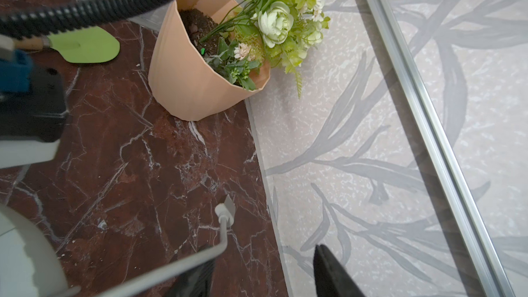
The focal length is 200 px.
I need to move sideways to line up with the marble located at (x=120, y=202), and the move is 8.6 inches left.
The approach depth from the fingertips to the marble located at (x=120, y=202) is about 6.9 inches.
